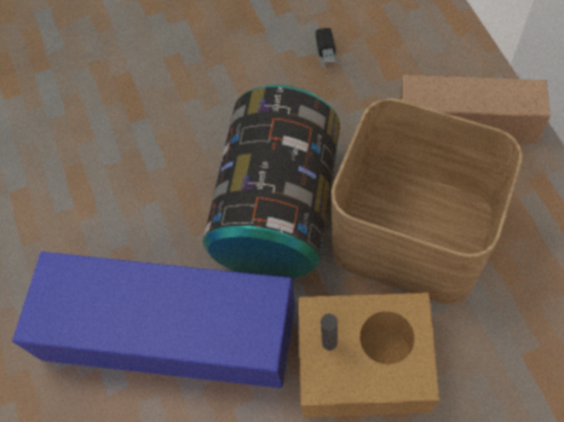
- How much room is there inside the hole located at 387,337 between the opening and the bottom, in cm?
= 3.3
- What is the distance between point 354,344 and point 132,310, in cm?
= 13.3
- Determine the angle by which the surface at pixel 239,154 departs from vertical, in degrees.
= 56
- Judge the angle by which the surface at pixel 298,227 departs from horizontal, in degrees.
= 41
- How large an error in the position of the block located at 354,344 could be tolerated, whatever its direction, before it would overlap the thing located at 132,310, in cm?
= 0.6
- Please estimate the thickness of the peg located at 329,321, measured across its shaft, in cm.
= 0.9
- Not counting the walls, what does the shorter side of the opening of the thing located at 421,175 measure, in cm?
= 8.6
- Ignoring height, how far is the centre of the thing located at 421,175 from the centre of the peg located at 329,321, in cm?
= 10.8
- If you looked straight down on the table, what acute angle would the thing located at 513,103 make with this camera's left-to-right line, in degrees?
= 5
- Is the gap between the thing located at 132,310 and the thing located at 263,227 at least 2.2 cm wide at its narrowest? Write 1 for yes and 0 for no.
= 0
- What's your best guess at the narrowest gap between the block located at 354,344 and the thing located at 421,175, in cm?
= 1.1
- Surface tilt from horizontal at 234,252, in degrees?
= 90
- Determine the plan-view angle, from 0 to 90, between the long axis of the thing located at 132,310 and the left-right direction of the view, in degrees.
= 8
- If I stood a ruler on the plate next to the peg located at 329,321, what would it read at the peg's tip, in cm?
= 4.1
